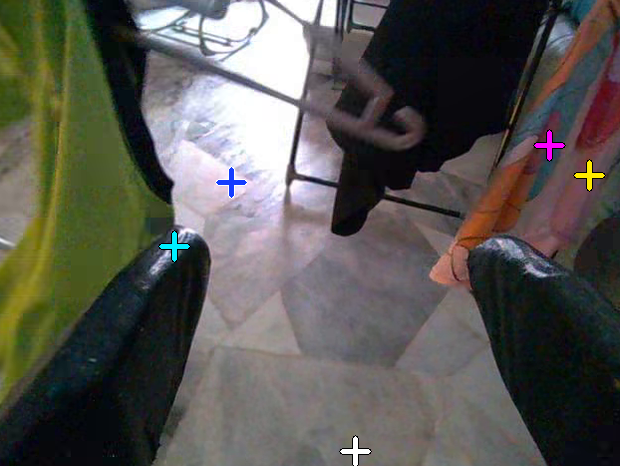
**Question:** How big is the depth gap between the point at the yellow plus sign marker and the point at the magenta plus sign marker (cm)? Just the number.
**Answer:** 14.5

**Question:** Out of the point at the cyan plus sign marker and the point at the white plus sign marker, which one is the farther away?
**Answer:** point at the white plus sign marker

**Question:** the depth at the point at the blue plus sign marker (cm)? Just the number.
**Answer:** 116.5

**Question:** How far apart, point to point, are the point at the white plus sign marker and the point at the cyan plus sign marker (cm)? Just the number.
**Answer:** 73.2

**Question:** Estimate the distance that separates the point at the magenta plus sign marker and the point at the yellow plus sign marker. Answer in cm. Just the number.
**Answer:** 20.5

